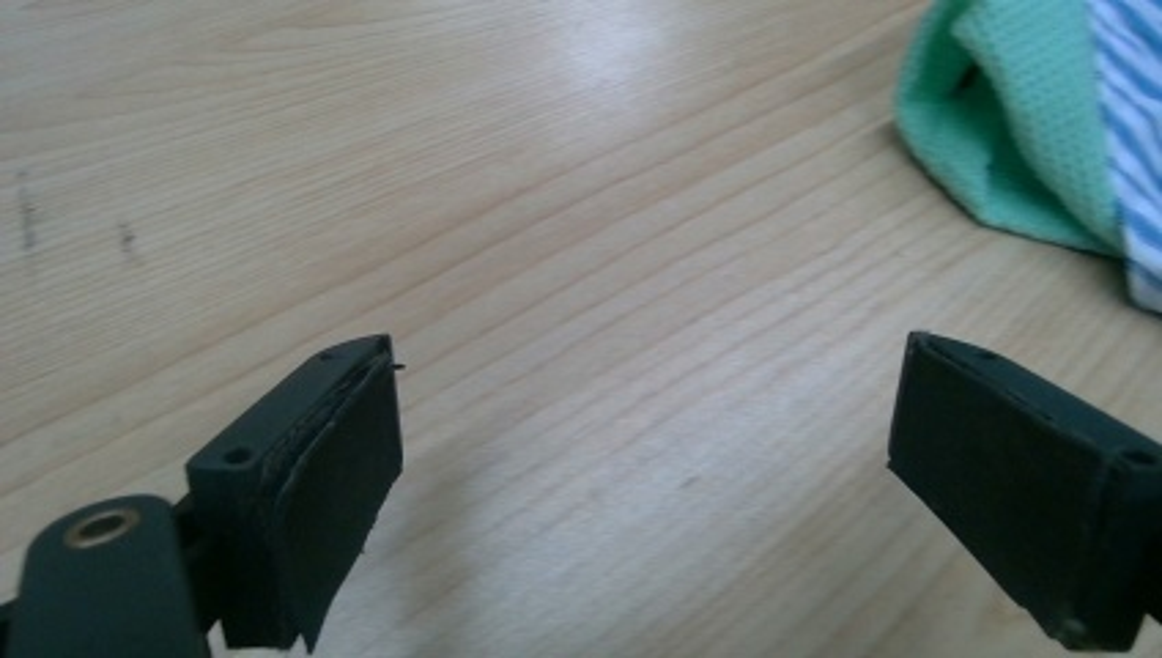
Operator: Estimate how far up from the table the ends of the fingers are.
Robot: 16 millimetres
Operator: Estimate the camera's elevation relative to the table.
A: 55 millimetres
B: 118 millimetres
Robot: B
